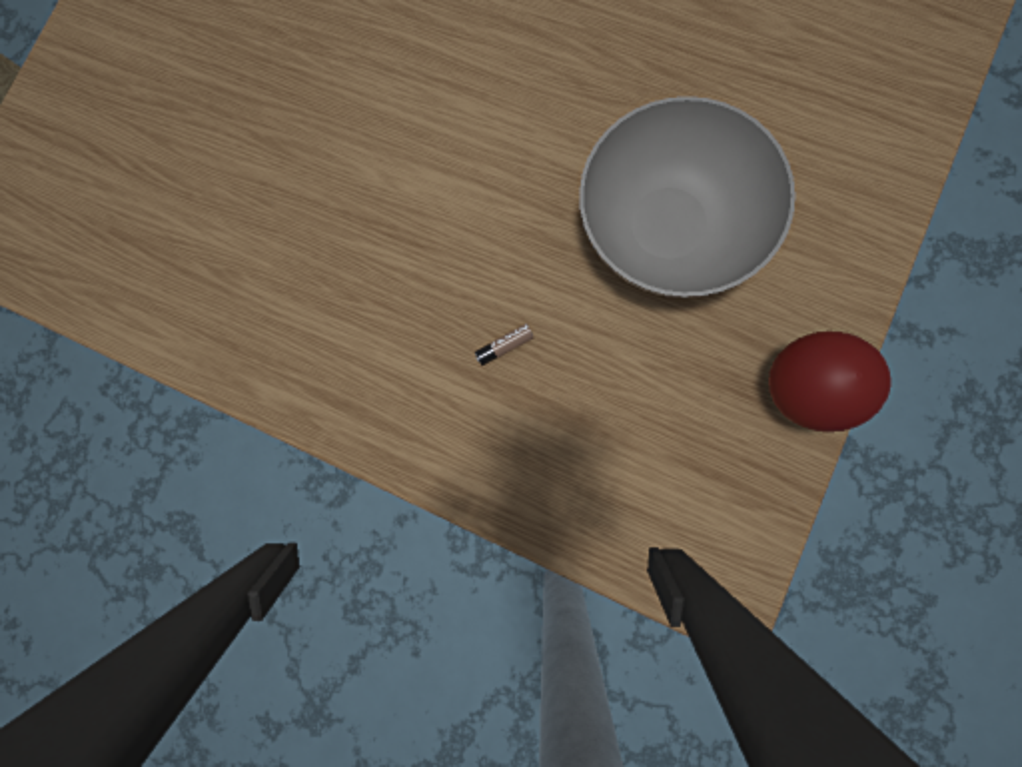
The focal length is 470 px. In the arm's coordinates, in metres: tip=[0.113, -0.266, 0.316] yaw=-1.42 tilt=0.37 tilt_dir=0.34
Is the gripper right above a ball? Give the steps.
Ball: at (829, 382)
Going straight down, the gripper lands at: (527, 467)
Offset right in the picture ≈ 0.203 m
Offset up in the picture ≈ 0.064 m
Picture right, in the arm's axes = (cos(yaw), sin(yaw)) = (cos(-1.42), sin(-1.42)) = (0.150, -0.989)
Picture up, in the arm's axes = (-sin(yaw), cos(yaw)) = (0.989, 0.150)
Move = offset right × picture right + offset up × picture up = 0.203 × (0.150, -0.989) + 0.064 × (0.989, 0.150) = (0.094, -0.191) m
Target = tip + move = (0.113, -0.266) + (0.094, -0.191) = (0.207, -0.457) m
Distance to move = √(0.094² + (-0.191)²) = 0.213 m
Lined up (within 0.02 m)? 0.213 ≥ 0.02, so no
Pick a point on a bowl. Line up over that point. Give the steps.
Bowl: at (687, 196)
Going straight down, the gripper lands at: (527, 467)
Offset right in the picture ≈ 0.134 m
Offset up in the picture ≈ 0.230 m
Picture right, in the arm's axes = (cos(yaw), sin(yaw)) = (cos(-1.42), sin(-1.42)) = (0.150, -0.989)
Picture up, in the arm's axes = (-sin(yaw), cos(yaw)) = (0.989, 0.150)
Move = offset right × picture right + offset up × picture up = 0.134 × (0.150, -0.989) + 0.230 × (0.989, 0.150) = (0.248, -0.098) m
Target = tip + move = (0.113, -0.266) + (0.248, -0.098) = (0.361, -0.364) m
Distance to move = √(0.248² + (-0.098)²) = 0.267 m
Lined up to begin with (within 0.02 m)? 0.267 ≥ 0.02, so no
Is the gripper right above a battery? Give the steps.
Battery: at (504, 344)
Going straight down, the gripper lands at: (527, 467)
Offset right in the picture ≈ -0.021 m
Offset up in the picture ≈ 0.100 m
Picture right, in the arm's axes = (cos(yaw), sin(yaw)) = (cos(-1.42), sin(-1.42)) = (0.150, -0.989)
Picture up, in the arm's axes = (-sin(yaw), cos(yaw)) = (0.989, 0.150)
Move = offset right × picture right + offset up × picture up = -0.021 × (0.150, -0.989) + 0.100 × (0.989, 0.150) = (0.096, 0.036) m
Target = tip + move = (0.113, -0.266) + (0.096, 0.036) = (0.209, -0.230) m
Distance to move = √(0.096² + 0.036²) = 0.103 m
Lined up (within 0.02 m)? 0.103 ≥ 0.02, so no
